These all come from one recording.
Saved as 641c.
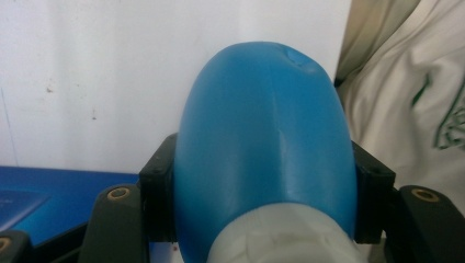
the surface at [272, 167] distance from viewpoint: 7.1 centimeters
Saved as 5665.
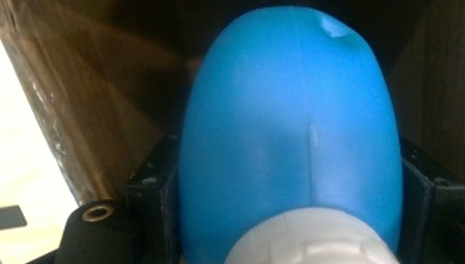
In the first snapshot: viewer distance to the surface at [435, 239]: 5.7 centimeters
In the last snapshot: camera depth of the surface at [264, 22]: 8.1 centimeters
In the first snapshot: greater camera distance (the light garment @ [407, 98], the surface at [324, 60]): the light garment @ [407, 98]
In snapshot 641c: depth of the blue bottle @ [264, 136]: 7.3 centimeters
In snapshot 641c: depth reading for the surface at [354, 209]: 8.1 centimeters
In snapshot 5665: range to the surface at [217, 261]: 7.4 centimeters
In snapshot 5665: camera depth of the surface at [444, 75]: 9.2 centimeters
